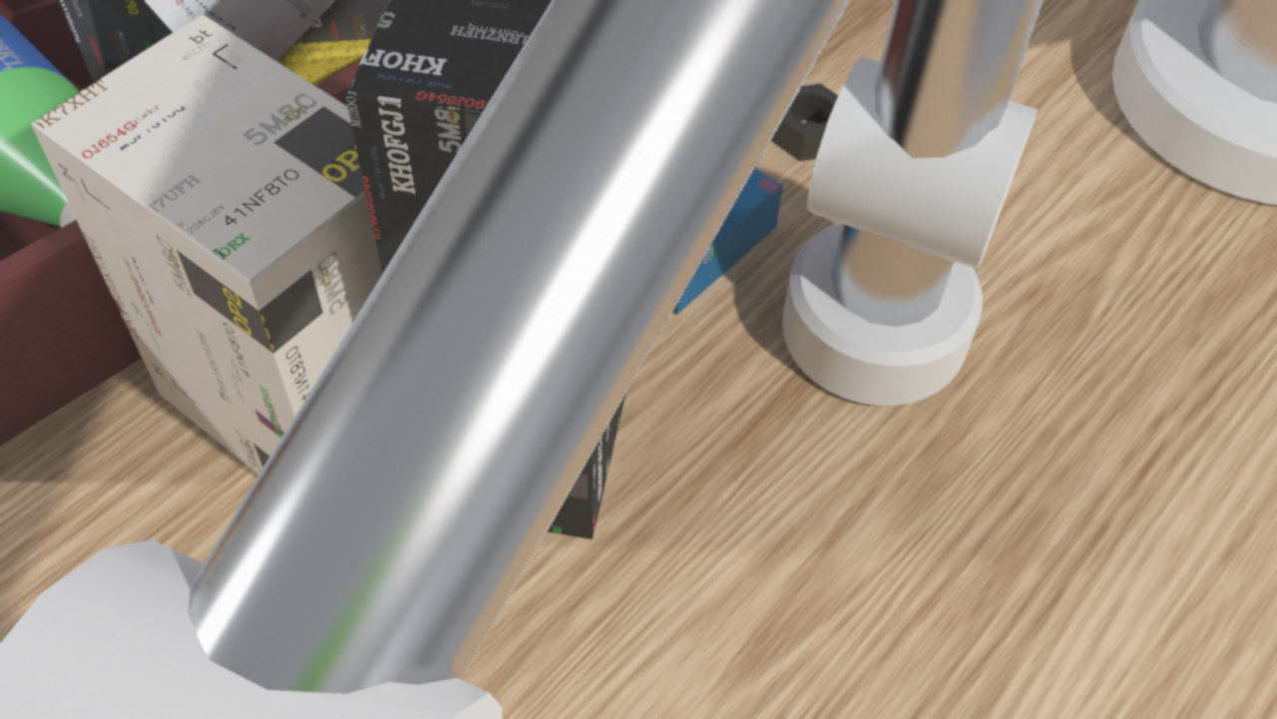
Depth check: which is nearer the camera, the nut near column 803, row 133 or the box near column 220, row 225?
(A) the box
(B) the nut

(A) the box

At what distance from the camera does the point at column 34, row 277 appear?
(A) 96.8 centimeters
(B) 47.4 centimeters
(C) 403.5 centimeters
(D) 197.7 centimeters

(B) 47.4 centimeters

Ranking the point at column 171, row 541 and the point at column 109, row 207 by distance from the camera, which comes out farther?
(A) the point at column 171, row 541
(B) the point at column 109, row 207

(A) the point at column 171, row 541

